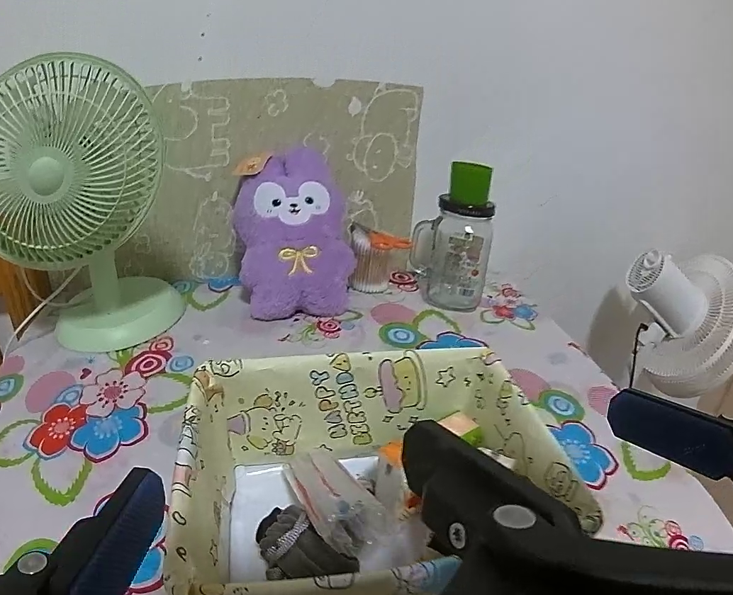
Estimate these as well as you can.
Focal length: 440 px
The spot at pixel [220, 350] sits 44.2 cm from the camera.
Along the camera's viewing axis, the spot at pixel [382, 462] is 24.6 cm out.
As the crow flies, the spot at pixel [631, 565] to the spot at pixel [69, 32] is 68.3 cm.
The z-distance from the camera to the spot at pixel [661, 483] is 30.0 cm.
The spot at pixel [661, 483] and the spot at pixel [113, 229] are 56.3 cm apart.
